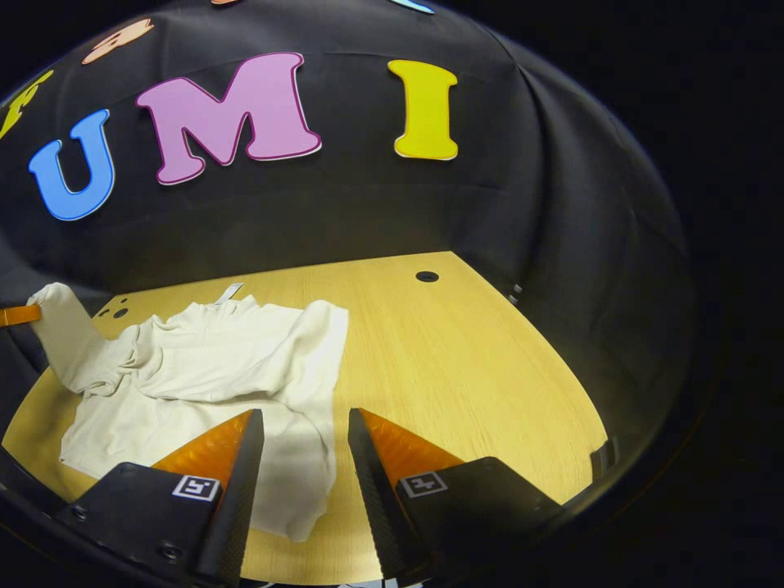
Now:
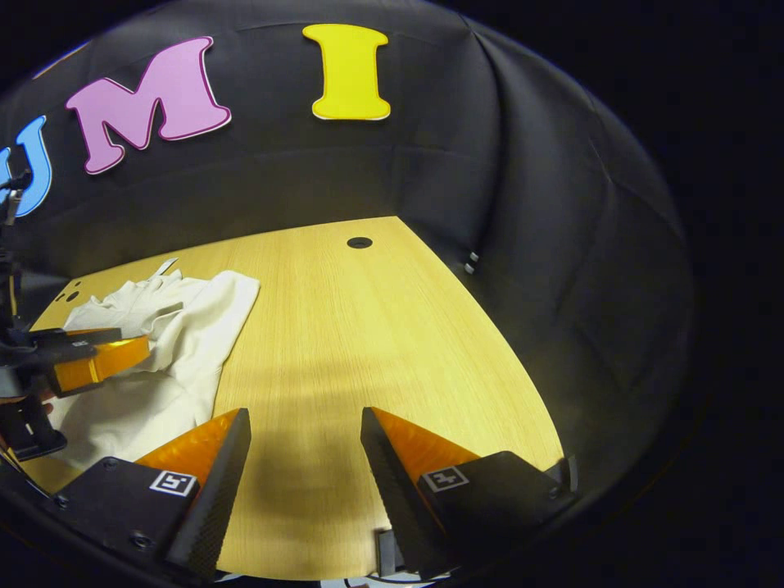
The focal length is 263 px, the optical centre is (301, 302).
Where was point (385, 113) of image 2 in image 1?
[453, 154]
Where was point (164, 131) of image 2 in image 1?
[251, 149]
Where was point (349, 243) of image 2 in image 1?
[417, 276]
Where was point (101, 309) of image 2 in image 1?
[165, 329]
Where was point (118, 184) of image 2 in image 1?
[191, 199]
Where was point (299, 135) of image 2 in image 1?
[379, 169]
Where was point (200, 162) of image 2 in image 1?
[282, 187]
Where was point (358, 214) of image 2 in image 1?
[417, 248]
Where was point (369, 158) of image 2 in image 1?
[436, 196]
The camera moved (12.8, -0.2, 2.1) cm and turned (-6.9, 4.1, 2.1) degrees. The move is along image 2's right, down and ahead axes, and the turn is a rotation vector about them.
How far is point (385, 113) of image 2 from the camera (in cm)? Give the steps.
Match in image 1: (453, 154)
Lens distortion: too large to triangulate
Depth ≈ 39.8 cm
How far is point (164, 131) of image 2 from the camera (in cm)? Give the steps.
Match in image 1: (251, 149)
Lens distortion: too large to triangulate
Depth ≈ 37.2 cm
